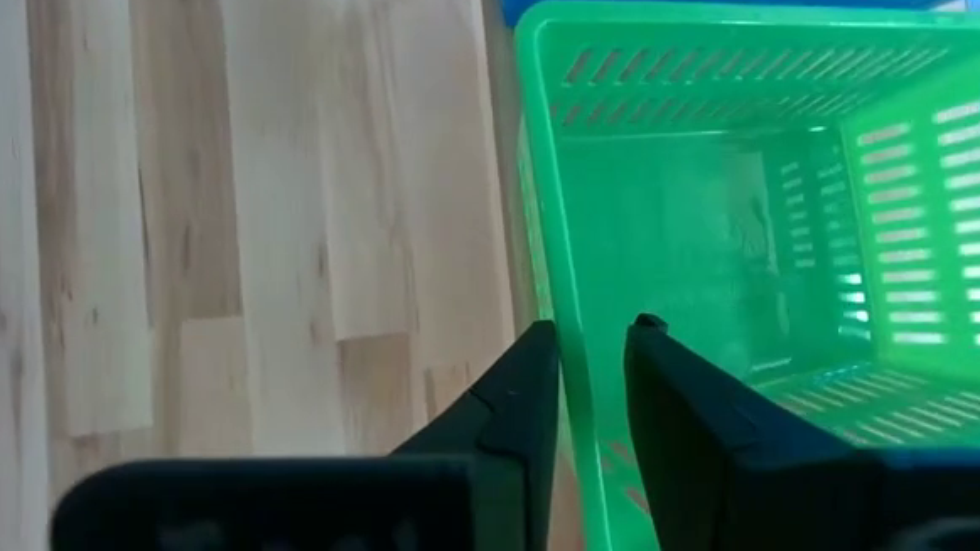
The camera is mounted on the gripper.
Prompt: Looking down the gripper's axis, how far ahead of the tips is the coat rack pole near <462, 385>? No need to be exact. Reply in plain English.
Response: The camera can't see the coat rack pole from here.

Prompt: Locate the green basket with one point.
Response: <754, 233>

